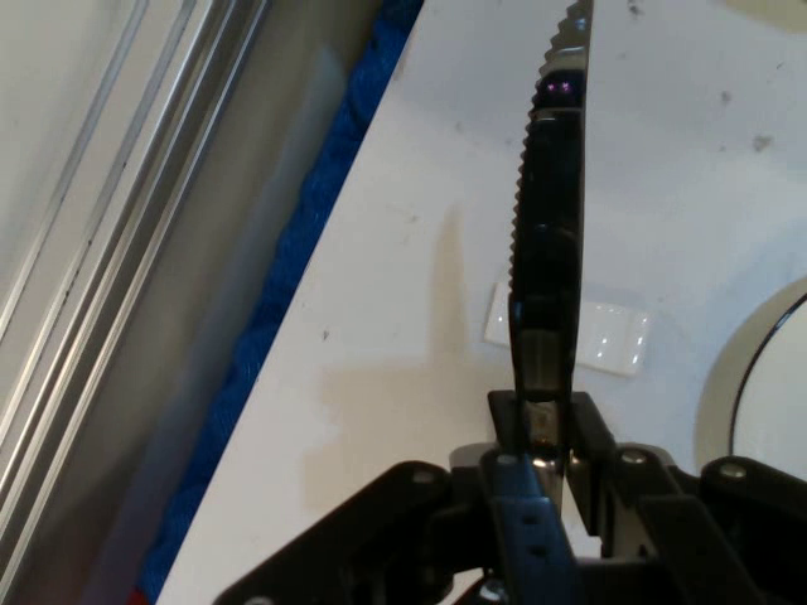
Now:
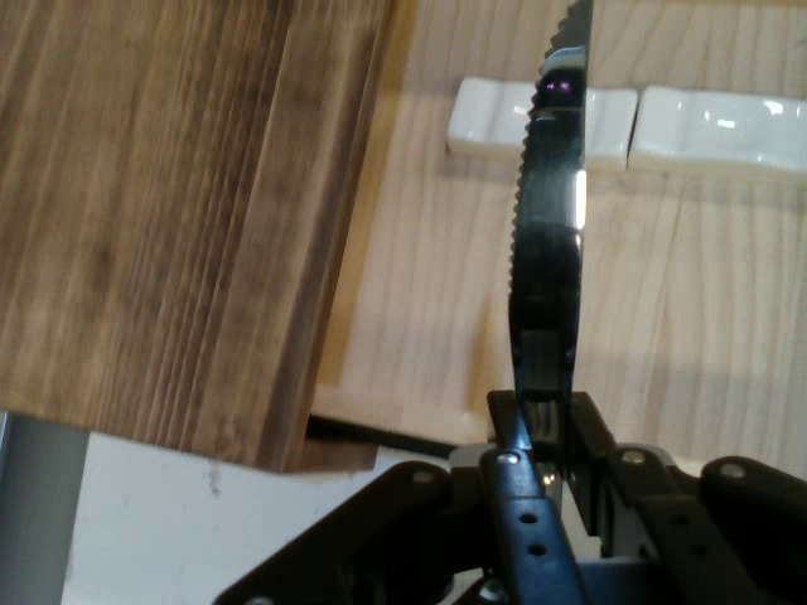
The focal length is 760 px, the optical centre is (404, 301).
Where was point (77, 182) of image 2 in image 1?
out of view
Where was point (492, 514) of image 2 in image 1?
on the gripper
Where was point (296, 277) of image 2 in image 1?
out of view
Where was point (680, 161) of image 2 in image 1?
out of view
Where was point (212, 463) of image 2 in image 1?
out of view
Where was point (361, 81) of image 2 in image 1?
out of view
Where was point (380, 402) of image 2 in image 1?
out of view
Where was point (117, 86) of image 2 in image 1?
out of view
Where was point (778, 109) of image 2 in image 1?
out of view
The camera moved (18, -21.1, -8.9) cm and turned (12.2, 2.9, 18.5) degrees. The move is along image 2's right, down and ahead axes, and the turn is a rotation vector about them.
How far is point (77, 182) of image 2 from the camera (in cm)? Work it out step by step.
Match in image 1: out of view, so can't triangulate
Depth ~ 41.7 cm
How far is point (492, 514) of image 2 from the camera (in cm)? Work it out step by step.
Match in image 1: it moves with the camera, so can't triangulate
Depth ~ 11.5 cm
